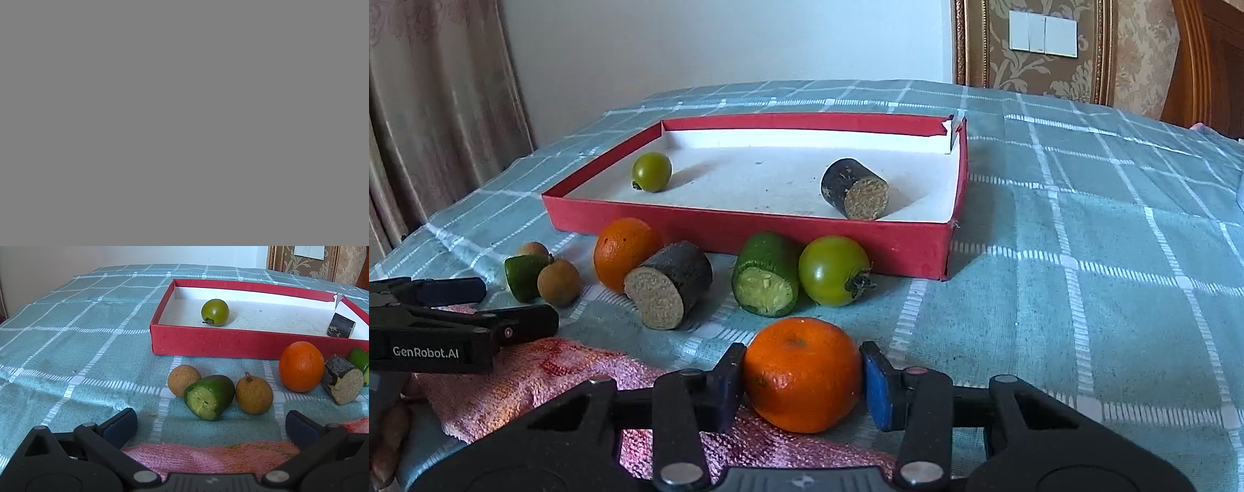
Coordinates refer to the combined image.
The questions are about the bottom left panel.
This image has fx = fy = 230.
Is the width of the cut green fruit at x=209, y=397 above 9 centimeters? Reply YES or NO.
NO
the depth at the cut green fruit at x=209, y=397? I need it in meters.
0.145
